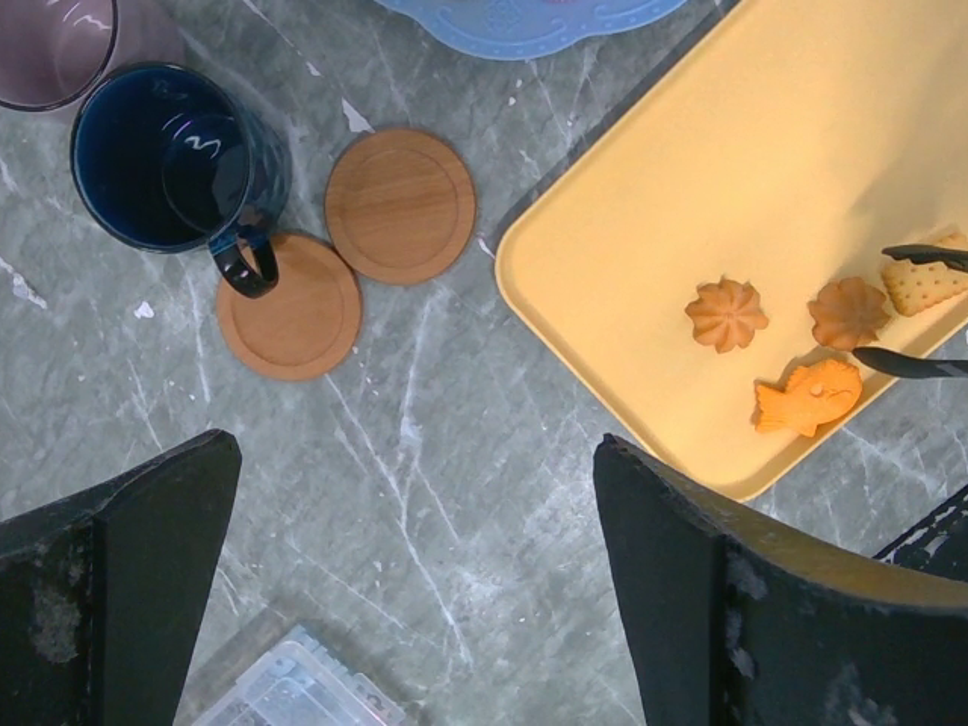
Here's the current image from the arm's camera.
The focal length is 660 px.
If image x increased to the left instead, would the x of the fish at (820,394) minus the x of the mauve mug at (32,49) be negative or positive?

negative

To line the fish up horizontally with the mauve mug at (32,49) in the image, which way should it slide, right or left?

left

